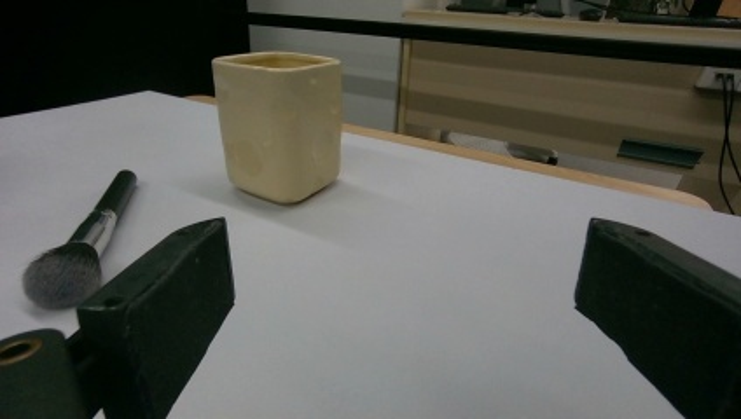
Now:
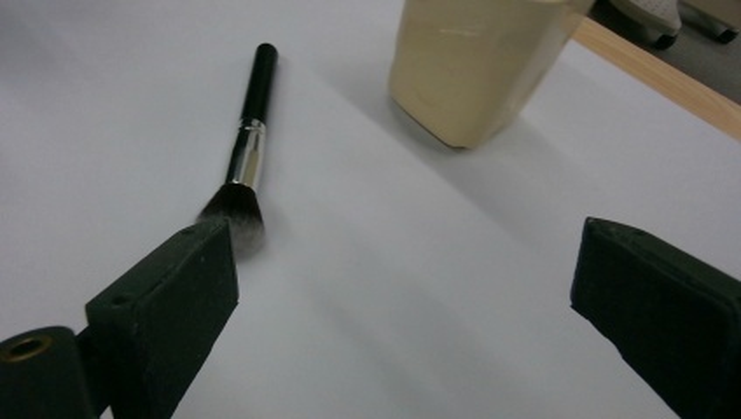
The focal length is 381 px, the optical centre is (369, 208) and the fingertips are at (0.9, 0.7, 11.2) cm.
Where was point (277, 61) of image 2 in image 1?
[135, 181]
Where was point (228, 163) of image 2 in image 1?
[74, 232]
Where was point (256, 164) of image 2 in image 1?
[101, 233]
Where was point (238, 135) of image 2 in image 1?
[88, 217]
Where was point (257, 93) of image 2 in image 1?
[113, 195]
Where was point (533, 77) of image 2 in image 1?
[322, 133]
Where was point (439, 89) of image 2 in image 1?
[256, 158]
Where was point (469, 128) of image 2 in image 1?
[289, 181]
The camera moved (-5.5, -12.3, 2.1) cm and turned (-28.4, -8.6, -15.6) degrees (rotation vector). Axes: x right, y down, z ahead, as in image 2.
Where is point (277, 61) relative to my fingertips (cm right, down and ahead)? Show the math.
In image 1: (135, 181)
Lens distortion: small
Corrected for the turn = (135, 181) rotated by (28.4, 8.6, 15.6) degrees = (212, -89)
Shift in y = -89 − 61 = -150 px
Pixels from centre = -89 − 208 = -297 px
Depth = (focal length × move down − pixels from centre × move ahead) / shift = (381 × (-12.3) − (-297) × 2.1) / (-150) = (-4686.3 − (-623.7)) / (-150) = -4062.6 / (-150) = 27.1 cm
Right of the camera = (x − centre x) × depth / focal length = (277 − 369) × 27.1 / 381 = -6.5 cm
Down from the camera = (y − centre y) × depth / focal length = (61 − 208) × 27.1 / 381 = -10.5 cm
Offset = (right, down, depth) − fingertips = (-6.5, -10.5, 27.1) − (0.9, 0.7, 11.2) = (-7.4, -11.2, 15.9) cm
Would closing now pinch that exact spot? no
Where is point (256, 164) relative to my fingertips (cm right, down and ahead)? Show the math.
In image 1: (101, 233)
Lens distortion: small
Corrected for the turn = (101, 233) rotated by (28.4, 8.6, 15.6) degrees = (178, -31)
Shift in y = -31 − 164 = -195 px
Pixels from centre = -31 − 208 = -239 px
Depth = (focal length × move down − pixels from centre × move ahead) / shift = (381 × (-12.3) − (-239) × 2.1) / (-195) = (-4686.3 − (-501.9)) / (-195) = -4184.4 / (-195) = 21.5 cm
Right of the camera = (x − centre x) × depth / focal length = (256 − 369) × 21.5 / 381 = -6.4 cm
Down from the camera = (y − centre y) × depth / focal length = (164 − 208) × 21.5 / 381 = -2.5 cm
Offset = (right, down, depth) − fingertips = (-6.4, -2.5, 21.5) − (0.9, 0.7, 11.2) = (-7.3, -3.2, 10.3) cm
Would closing now pinch that exact spot? no
